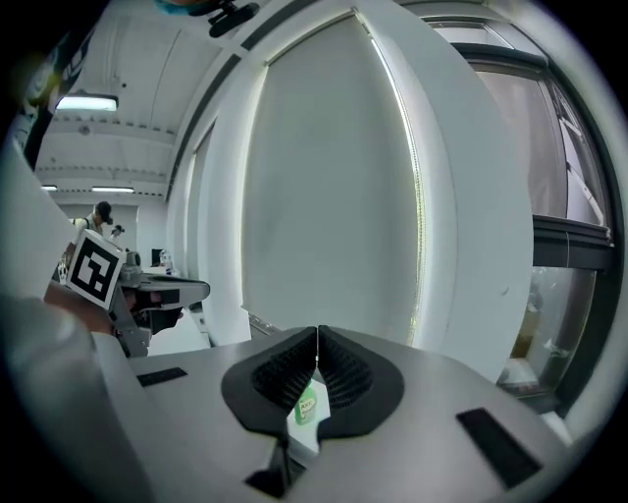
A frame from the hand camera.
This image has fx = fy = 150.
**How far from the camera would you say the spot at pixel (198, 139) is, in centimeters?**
Depth: 146.0 cm.

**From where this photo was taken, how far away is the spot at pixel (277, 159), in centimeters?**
Roughly 55.8 cm from the viewpoint.

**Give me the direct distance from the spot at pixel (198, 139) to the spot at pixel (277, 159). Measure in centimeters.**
Just about 211.8 cm.

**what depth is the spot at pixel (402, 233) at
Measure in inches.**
12.5 in, roughly.

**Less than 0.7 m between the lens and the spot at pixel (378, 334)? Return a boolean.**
True

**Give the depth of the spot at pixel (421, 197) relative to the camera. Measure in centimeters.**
Around 28.6 cm.

